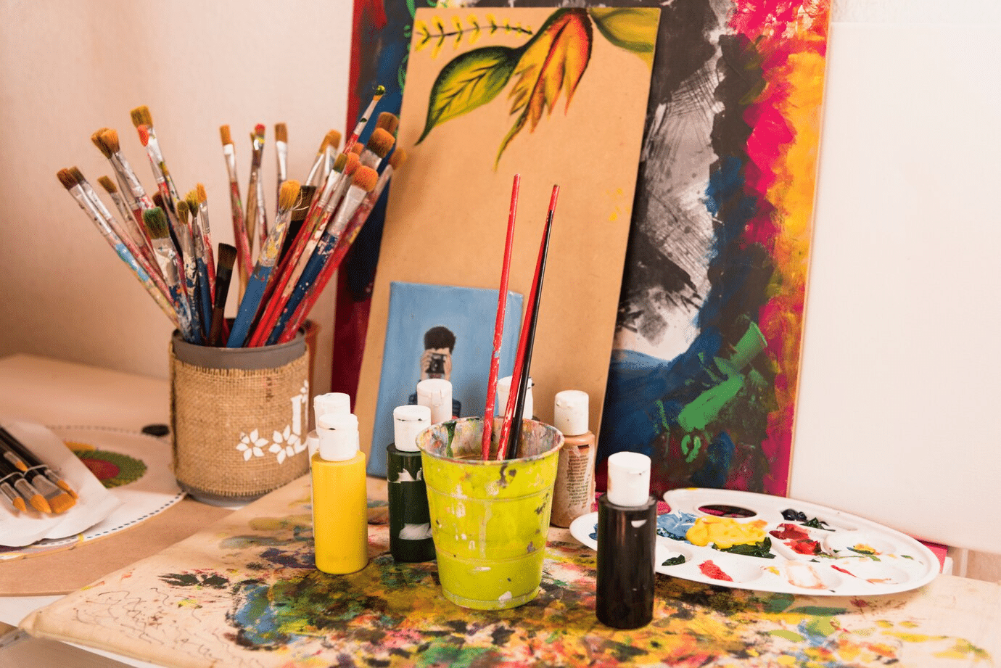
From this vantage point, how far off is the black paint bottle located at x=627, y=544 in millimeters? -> I'd estimate 892 millimetres.
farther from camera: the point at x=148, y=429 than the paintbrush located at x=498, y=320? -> Yes.
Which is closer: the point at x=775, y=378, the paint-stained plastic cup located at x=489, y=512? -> The paint-stained plastic cup located at x=489, y=512 is closest.
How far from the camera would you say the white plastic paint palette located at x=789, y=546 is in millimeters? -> Estimated at 993 millimetres.
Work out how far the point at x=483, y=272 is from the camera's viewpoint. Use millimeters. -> The depth is 1130 millimetres.
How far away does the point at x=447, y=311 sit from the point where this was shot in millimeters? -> Somewhere near 1135 millimetres.
